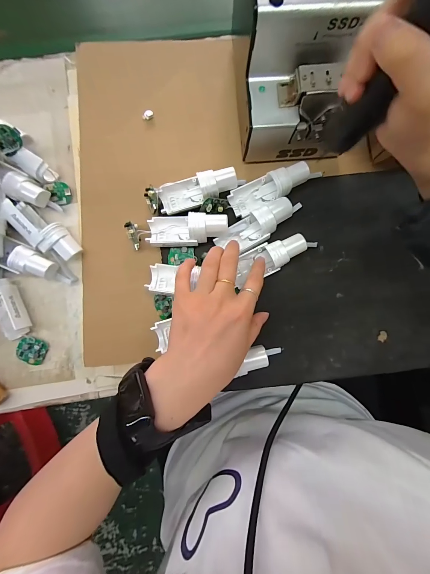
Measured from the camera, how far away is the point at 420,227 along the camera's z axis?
196 millimetres

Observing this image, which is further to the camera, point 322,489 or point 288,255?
point 288,255

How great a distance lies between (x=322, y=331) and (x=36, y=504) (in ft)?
1.016

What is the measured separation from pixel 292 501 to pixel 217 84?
0.441m

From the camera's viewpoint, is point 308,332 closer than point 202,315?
No

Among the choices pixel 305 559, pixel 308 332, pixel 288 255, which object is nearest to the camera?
pixel 305 559

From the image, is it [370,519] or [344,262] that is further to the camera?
[344,262]

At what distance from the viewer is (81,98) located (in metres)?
0.341

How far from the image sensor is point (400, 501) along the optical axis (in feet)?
0.655

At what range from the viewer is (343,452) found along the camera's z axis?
242mm

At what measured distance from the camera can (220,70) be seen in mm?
327

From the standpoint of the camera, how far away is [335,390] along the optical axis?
1.449 feet

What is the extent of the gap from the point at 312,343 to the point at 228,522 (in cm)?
18.6

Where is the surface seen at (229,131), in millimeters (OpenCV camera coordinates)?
(20, -212, 355)

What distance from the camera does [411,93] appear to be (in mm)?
140

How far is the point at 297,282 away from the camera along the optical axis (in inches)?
12.85

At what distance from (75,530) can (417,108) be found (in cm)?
39.3

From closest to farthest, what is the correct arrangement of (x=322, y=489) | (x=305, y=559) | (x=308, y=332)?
(x=305, y=559), (x=322, y=489), (x=308, y=332)

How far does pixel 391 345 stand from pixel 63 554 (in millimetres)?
372

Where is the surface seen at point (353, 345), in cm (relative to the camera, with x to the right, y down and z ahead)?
(16.3, 6.7, 32.6)

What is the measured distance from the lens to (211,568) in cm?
19.4

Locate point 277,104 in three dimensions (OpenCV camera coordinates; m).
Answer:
(0.063, -0.186, 0.261)

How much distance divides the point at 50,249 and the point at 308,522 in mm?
350
